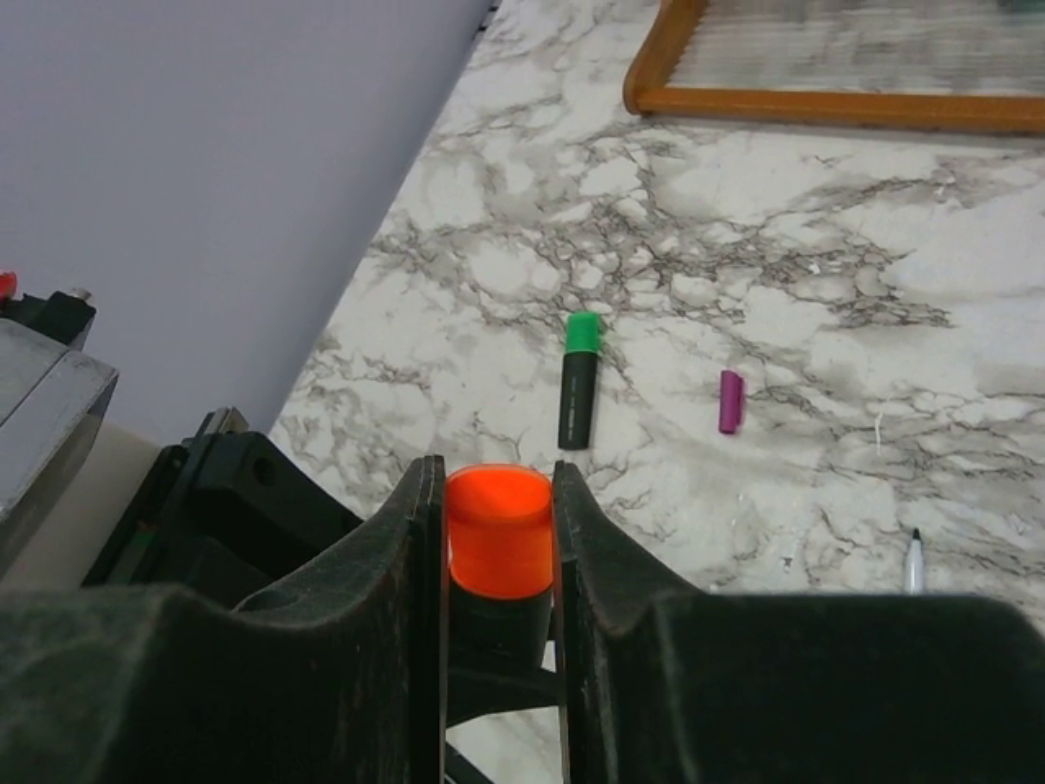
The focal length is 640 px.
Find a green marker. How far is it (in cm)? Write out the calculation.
Location: (582, 327)
Edge pixels: (572, 450), (585, 312)
Span in pixels = sqrt((585 - 572)^2 + (450 - 312)^2) = 139 px
Actual span: about 10.8 cm
Distance from the camera = focal length * actual span / span in pixels = 640 * 10.8 / 139 = 49.7 cm
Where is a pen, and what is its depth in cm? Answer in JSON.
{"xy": [916, 562], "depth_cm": 33.5}
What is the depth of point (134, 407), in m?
0.611
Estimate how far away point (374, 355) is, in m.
0.632
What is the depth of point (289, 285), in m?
0.698
